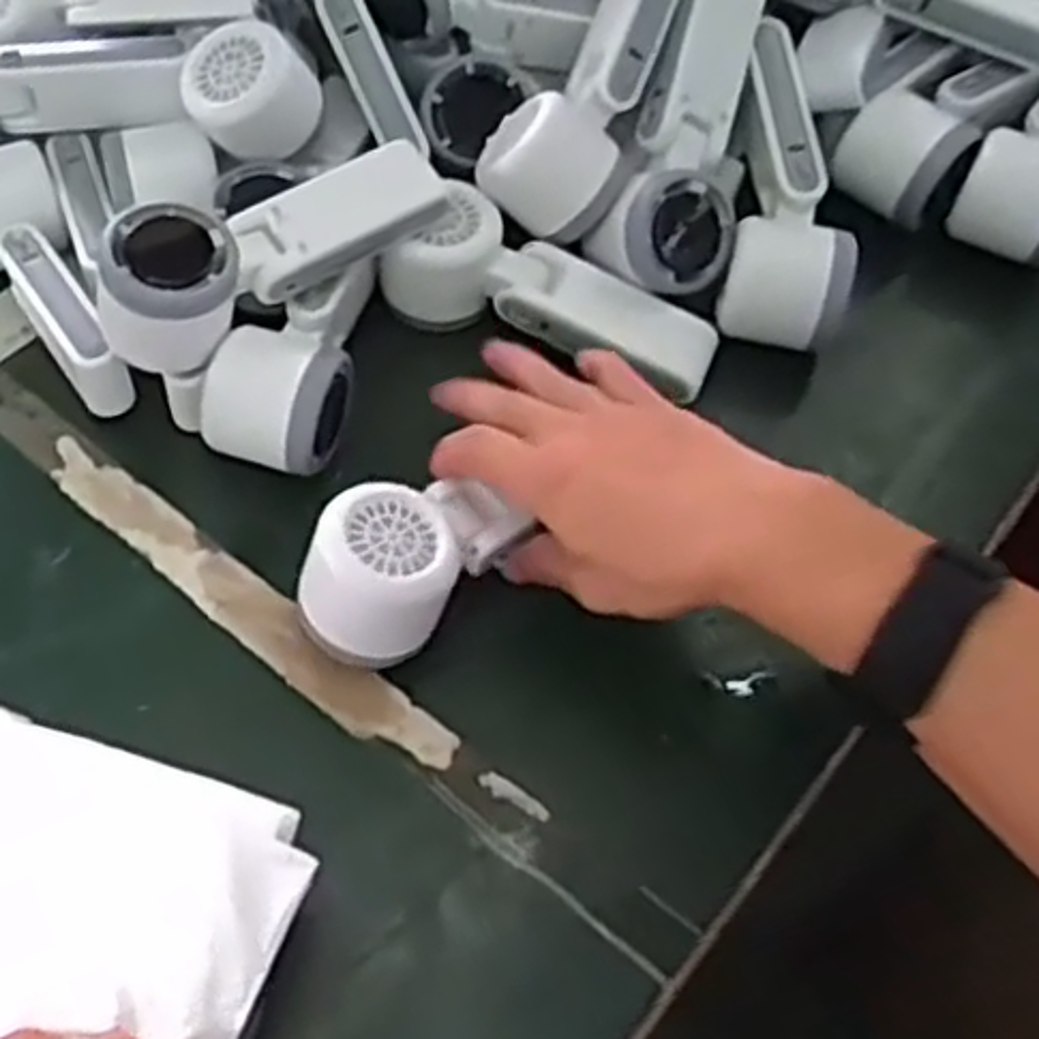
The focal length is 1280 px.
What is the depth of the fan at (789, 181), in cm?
62.3
